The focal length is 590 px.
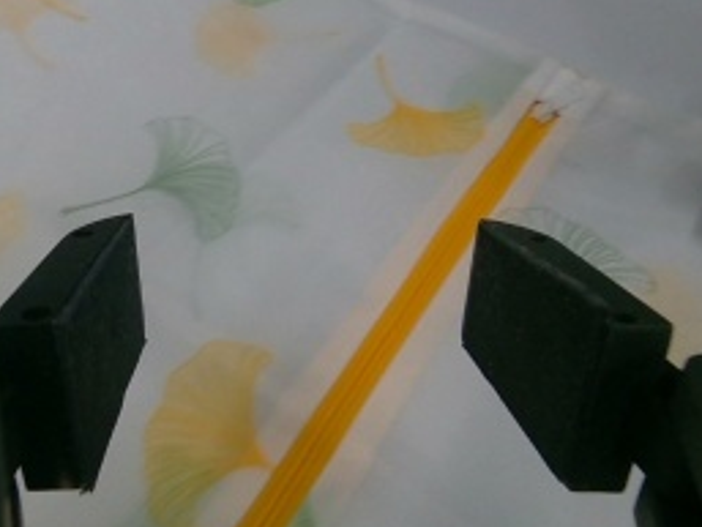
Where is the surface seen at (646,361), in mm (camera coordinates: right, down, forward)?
(37, 12, 81)

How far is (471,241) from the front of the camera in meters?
0.207

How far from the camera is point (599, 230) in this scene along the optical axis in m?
0.224

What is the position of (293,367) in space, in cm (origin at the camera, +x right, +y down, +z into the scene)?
(-1.7, 2.9, 16.5)

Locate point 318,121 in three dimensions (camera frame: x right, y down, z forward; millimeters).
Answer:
(-13, -54, 226)

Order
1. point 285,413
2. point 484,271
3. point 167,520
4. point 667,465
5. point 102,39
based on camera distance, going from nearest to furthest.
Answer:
point 667,465 < point 484,271 < point 167,520 < point 285,413 < point 102,39

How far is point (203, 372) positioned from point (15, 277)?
0.067 metres

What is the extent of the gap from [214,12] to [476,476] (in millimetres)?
215

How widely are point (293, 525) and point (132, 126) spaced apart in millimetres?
148

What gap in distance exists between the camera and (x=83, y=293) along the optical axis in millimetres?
76

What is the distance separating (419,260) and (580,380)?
4.55 inches

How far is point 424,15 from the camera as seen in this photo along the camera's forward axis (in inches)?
11.15

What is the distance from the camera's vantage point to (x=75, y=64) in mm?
224

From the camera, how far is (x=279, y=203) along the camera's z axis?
7.79 inches

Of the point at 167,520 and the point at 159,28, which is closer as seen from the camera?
the point at 167,520

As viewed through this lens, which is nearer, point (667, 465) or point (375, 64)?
point (667, 465)

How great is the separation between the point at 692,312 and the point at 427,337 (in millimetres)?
93

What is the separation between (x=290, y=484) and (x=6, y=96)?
17.7cm

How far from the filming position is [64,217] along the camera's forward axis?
0.594 ft

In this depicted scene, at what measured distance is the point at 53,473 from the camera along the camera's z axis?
0.238 feet

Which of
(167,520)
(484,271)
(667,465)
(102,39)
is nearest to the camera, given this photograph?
(667,465)

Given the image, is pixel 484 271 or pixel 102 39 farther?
pixel 102 39

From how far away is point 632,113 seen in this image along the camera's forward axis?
268 millimetres
